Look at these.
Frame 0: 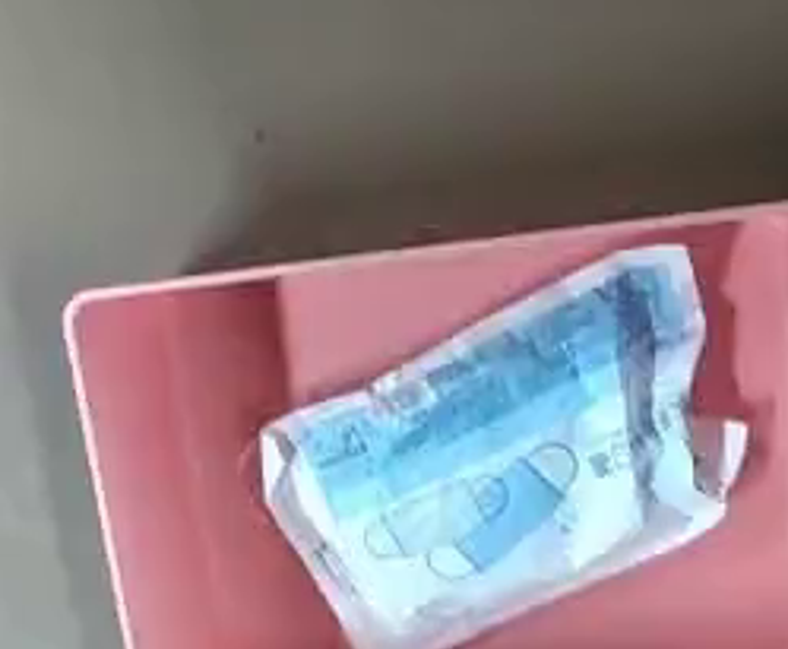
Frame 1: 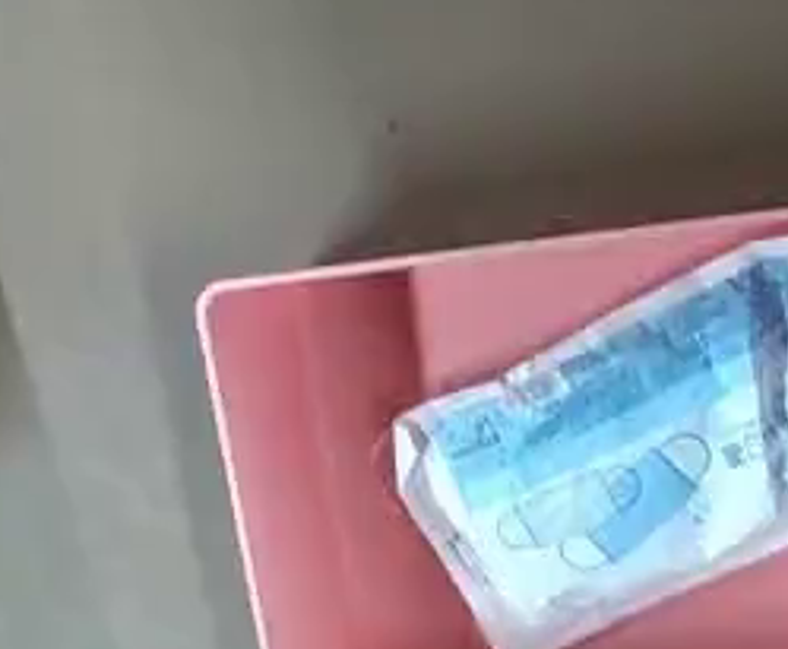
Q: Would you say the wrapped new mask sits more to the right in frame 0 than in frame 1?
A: no
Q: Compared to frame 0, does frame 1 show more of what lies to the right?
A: no
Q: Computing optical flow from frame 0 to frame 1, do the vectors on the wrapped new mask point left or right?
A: right
